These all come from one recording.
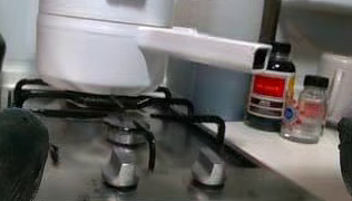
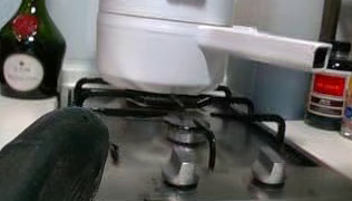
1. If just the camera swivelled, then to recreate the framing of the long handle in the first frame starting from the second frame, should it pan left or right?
Right
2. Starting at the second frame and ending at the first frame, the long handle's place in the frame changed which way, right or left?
Left
